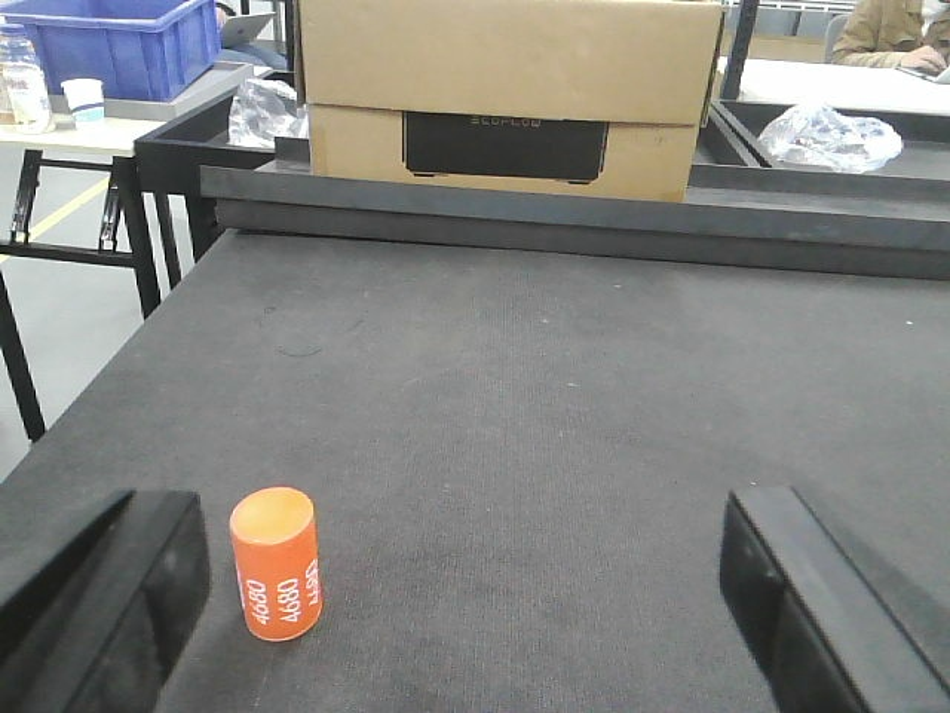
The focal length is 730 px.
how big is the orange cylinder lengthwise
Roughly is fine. Around 87 mm
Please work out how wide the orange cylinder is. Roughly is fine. Around 43 mm
